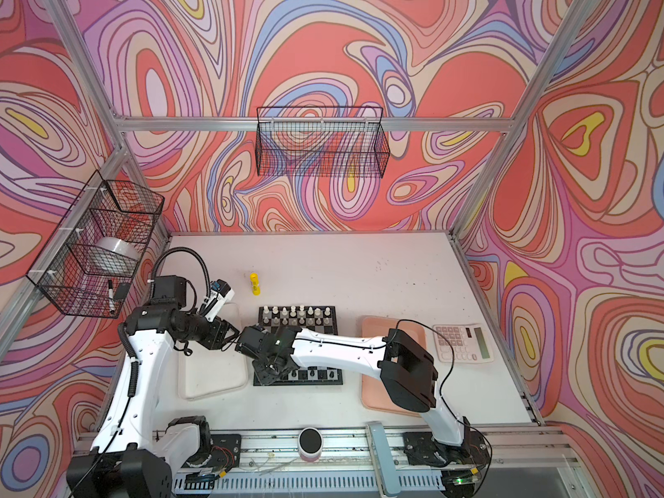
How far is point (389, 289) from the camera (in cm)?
107.5
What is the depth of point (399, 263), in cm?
114.3
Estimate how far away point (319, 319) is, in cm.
94.8
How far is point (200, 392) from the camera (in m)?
0.838
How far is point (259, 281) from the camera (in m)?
1.107
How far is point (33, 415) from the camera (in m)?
0.637
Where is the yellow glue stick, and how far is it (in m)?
(254, 277), 0.985 m
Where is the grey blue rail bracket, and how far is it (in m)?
(382, 460), 0.690 m
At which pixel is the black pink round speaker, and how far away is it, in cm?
(310, 440), 71.8 cm
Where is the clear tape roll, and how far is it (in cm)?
(125, 247), 74.6 cm
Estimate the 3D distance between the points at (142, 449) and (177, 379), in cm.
47.0
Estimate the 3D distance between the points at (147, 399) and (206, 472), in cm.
41.2
